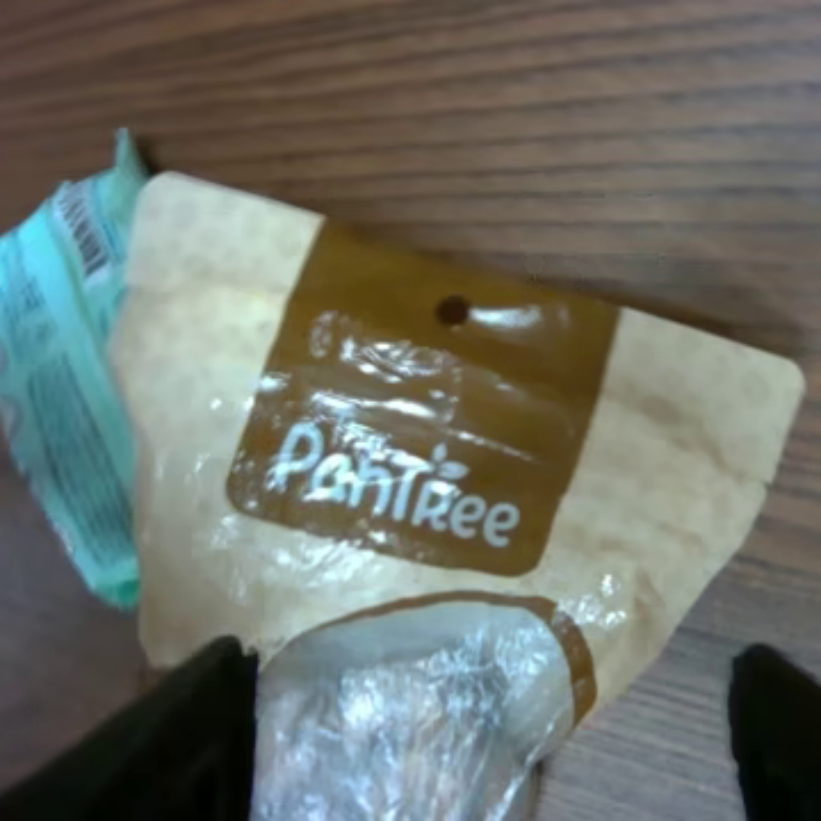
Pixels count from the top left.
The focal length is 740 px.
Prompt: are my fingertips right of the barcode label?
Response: yes

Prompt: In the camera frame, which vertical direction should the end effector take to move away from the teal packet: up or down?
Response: down

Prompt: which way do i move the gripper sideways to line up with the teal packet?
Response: left

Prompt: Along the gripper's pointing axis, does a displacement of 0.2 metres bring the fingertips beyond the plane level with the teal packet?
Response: yes

